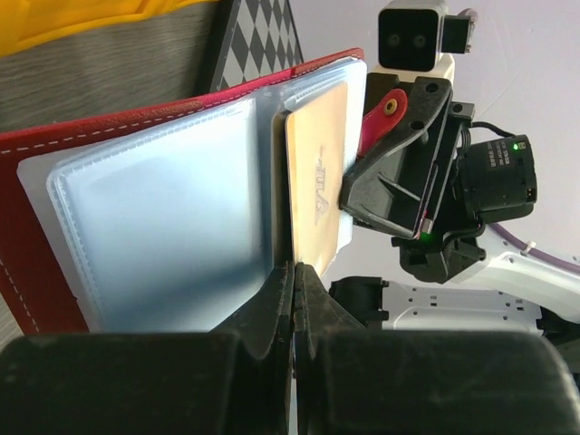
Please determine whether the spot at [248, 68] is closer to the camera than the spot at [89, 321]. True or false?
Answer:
false
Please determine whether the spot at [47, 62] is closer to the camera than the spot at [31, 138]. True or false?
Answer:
false
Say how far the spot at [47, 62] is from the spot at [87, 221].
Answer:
15.5 cm
